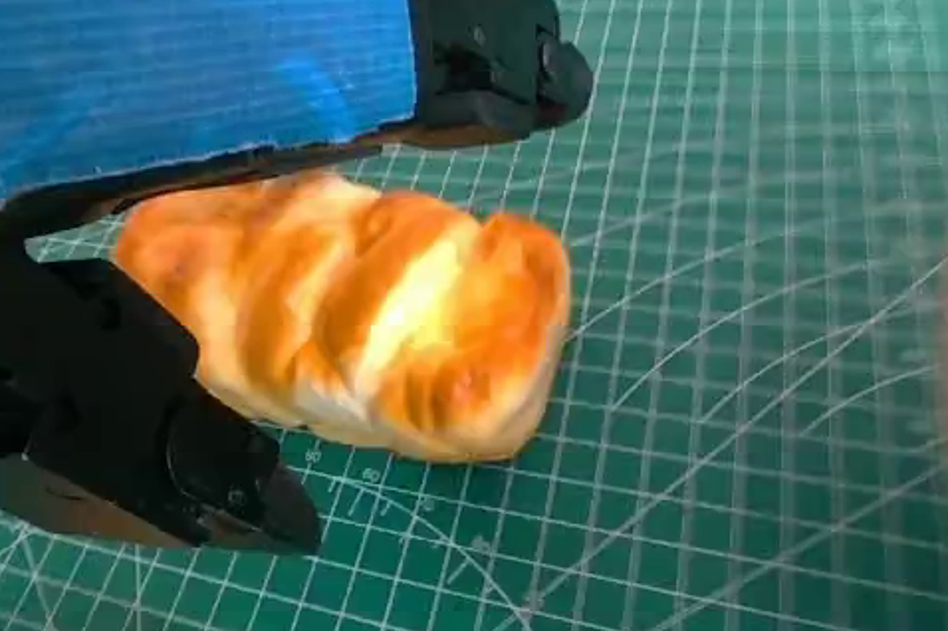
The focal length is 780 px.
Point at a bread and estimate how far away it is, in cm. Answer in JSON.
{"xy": [363, 316], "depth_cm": 15.5}
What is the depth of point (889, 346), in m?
0.17
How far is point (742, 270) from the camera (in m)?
0.19
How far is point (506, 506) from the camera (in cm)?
17.0
